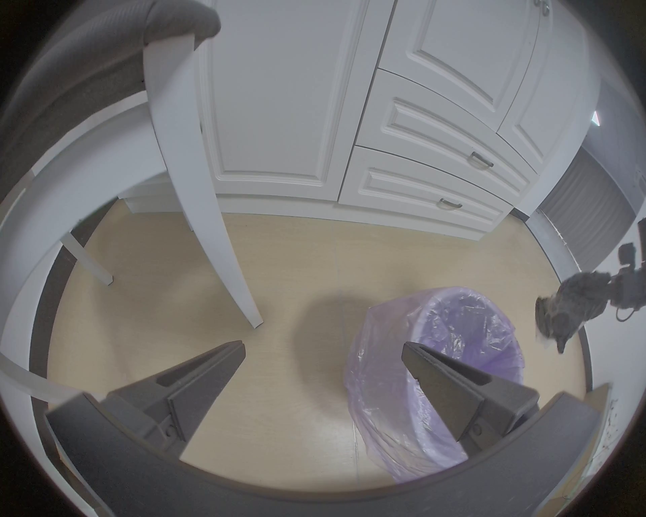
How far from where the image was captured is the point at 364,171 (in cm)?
43.3

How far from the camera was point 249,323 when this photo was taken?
1.154 feet

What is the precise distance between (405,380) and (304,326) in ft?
0.903

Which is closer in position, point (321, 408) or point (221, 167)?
point (321, 408)

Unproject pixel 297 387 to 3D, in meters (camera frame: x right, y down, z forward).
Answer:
(-0.050, 0.255, 0.295)

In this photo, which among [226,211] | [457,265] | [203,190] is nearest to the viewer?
[203,190]

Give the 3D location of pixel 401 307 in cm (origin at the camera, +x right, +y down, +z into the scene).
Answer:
(9.2, 5.6, 18.9)

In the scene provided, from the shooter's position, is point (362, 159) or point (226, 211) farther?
point (226, 211)

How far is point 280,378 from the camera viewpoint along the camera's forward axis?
299mm

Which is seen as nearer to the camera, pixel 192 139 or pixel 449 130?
pixel 192 139

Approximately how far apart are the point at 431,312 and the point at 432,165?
0.443m

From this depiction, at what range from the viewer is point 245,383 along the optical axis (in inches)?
11.04

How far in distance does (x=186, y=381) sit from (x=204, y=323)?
36.5 cm

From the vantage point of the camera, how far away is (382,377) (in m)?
0.146

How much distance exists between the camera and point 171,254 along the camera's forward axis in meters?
0.405

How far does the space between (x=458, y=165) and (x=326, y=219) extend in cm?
45.9

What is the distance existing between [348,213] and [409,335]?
471mm

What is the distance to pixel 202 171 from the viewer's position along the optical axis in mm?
90

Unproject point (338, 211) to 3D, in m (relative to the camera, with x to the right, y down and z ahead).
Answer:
(0.051, -0.156, 0.556)

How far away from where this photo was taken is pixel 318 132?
344 millimetres

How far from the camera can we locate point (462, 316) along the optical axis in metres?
0.212

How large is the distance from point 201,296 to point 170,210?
1.279ft

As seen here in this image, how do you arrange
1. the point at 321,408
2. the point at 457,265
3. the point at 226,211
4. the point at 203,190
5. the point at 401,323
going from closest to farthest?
the point at 203,190
the point at 401,323
the point at 321,408
the point at 226,211
the point at 457,265
